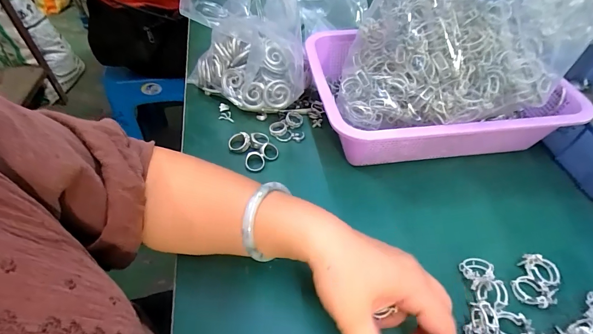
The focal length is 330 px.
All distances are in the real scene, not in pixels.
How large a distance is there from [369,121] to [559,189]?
9.52 inches

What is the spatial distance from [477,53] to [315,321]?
30.8cm

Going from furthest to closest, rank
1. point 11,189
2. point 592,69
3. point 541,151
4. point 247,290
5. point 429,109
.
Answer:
point 592,69 > point 541,151 > point 429,109 > point 247,290 > point 11,189

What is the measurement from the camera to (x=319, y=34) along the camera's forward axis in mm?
452

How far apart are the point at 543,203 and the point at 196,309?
391mm

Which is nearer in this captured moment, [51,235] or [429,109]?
[51,235]

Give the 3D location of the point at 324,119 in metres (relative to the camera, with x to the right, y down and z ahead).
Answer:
(0.039, -0.066, 0.454)

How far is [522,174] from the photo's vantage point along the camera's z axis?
1.325 feet

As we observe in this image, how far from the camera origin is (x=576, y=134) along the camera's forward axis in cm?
38.9

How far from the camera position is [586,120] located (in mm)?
356

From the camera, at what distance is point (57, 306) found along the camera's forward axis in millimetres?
170

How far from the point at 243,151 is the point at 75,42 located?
91.31 inches

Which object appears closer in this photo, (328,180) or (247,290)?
(247,290)

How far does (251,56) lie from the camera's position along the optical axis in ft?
1.421

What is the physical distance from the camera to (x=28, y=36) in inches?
52.97

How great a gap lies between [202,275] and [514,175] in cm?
38.3

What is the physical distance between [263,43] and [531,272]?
390mm

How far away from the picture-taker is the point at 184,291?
0.295 metres

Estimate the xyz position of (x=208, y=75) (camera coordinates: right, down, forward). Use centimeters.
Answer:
(-12.3, -12.8, 45.7)

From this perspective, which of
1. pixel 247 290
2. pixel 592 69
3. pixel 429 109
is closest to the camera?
pixel 247 290

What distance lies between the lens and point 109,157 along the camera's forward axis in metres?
0.247

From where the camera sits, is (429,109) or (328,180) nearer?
(429,109)

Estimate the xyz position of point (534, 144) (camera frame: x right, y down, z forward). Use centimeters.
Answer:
(31.0, -2.9, 42.5)
